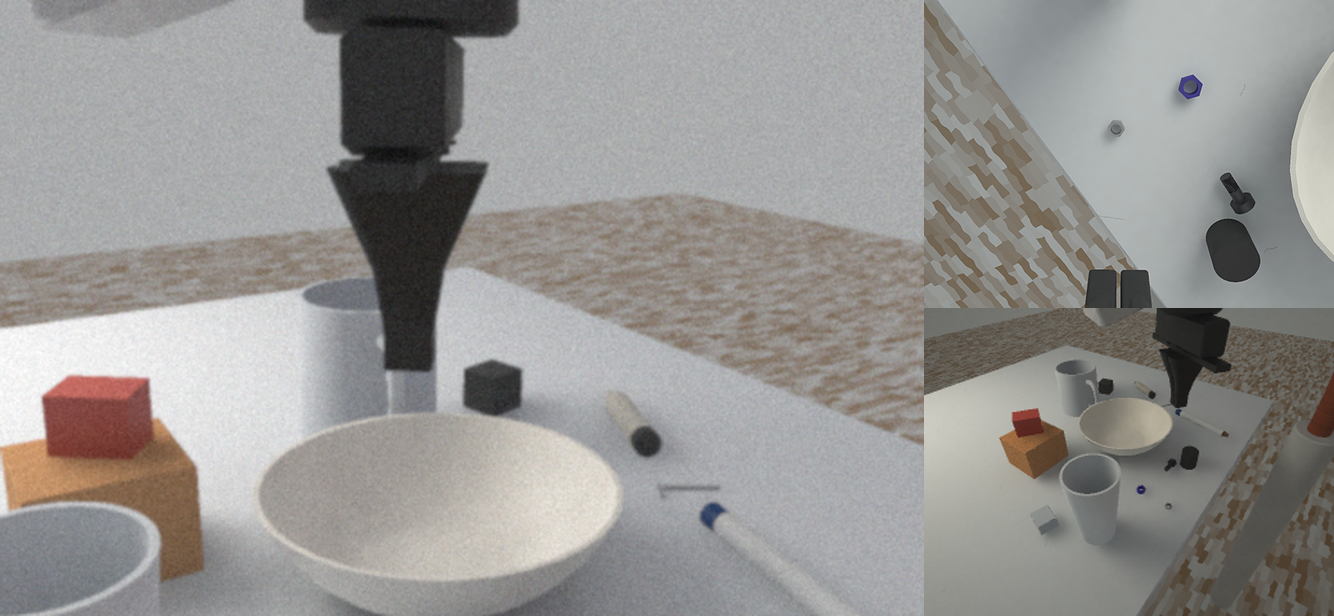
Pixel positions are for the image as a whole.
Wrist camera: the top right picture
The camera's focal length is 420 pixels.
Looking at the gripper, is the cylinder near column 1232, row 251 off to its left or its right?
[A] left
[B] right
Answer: B
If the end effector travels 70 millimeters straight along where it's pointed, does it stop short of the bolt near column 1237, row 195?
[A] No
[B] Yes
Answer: B
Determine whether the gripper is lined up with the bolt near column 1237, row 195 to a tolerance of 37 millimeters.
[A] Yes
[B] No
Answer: B
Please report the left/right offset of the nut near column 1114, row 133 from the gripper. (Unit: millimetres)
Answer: Left 3 millimeters
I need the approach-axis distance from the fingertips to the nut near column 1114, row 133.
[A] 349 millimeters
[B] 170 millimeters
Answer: B
